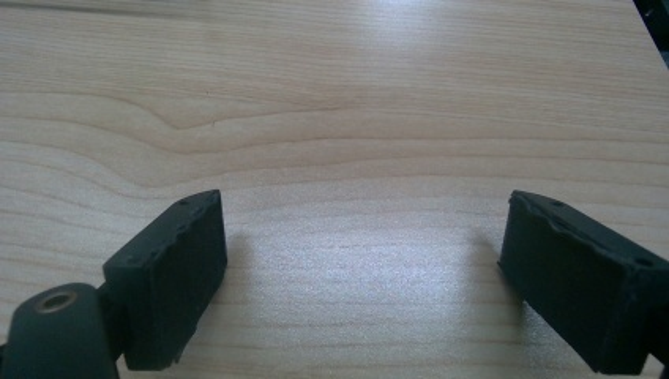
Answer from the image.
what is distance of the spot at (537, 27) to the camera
about 15.0 cm

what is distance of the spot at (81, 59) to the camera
about 13.9 cm

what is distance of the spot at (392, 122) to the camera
about 12.6 cm

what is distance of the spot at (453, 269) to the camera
about 10.1 cm

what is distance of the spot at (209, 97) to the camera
about 13.0 cm

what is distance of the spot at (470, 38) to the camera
about 14.7 cm

